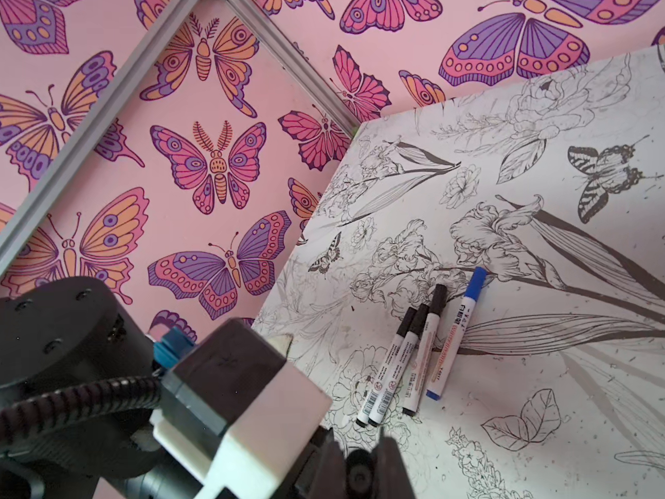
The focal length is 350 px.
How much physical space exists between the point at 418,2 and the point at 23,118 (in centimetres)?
61.2

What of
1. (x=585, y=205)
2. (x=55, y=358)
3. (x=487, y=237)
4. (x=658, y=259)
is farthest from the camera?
(x=487, y=237)

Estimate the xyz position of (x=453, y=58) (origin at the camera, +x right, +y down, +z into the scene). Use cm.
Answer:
(18.8, -27.3, 53.2)

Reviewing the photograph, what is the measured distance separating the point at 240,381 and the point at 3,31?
712mm

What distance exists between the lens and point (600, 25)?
0.377 meters

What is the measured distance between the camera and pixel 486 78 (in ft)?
1.721

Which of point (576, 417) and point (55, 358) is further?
point (576, 417)

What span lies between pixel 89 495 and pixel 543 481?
300 millimetres

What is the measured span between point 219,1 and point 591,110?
0.656 m

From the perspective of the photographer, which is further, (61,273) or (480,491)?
(61,273)

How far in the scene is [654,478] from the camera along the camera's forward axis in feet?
0.655

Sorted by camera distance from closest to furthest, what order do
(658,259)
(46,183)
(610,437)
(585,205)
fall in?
1. (610,437)
2. (658,259)
3. (585,205)
4. (46,183)

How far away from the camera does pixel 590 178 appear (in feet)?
1.078

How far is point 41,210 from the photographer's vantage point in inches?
22.45

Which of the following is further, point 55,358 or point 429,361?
point 429,361

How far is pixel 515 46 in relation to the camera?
17.97 inches

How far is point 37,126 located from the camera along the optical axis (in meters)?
0.582

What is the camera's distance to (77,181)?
61.1cm

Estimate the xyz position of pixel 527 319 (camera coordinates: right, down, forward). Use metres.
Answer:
(0.182, 0.061, 0.308)

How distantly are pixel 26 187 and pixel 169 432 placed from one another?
0.644 m

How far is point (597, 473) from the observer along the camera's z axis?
22.0 centimetres

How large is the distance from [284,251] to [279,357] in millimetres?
697

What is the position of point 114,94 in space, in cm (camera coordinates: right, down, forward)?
(-34.9, -23.3, 60.1)
